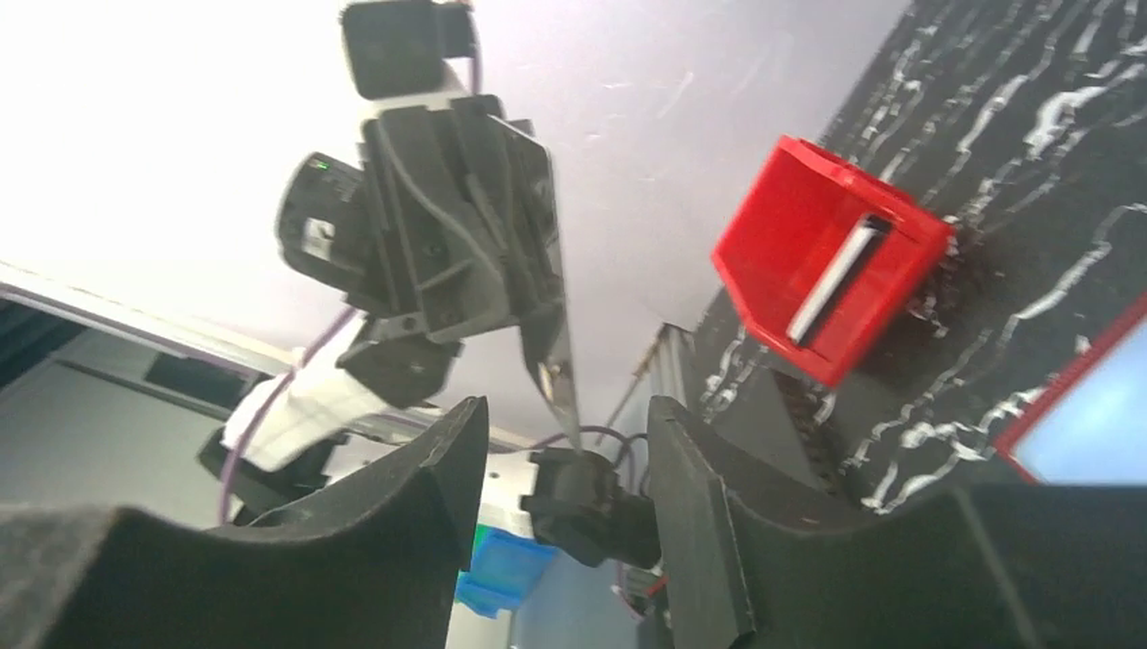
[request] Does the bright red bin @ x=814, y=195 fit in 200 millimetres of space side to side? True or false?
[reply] True.
